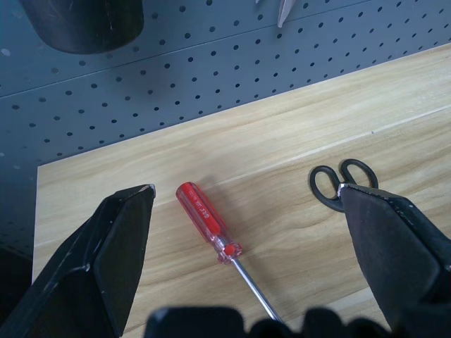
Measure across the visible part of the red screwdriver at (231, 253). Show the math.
Actual size: about 2.3 cm
Edges: (219, 261), (241, 247)
Size in pixels = sqrt((241 - 219)^2 + (261 - 247)^2) = 26 px
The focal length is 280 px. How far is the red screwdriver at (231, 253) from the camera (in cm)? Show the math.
Distance = focal length * actual size / size in pixels = 280 * 2.3 / 26 = 24.8 cm
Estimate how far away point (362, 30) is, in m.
0.314
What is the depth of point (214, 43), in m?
0.271
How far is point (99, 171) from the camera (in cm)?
31.3
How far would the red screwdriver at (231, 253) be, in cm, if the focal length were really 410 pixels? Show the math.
Distance = focal length * actual size / size in pixels = 410 * 2.3 / 26 = 36.3 cm
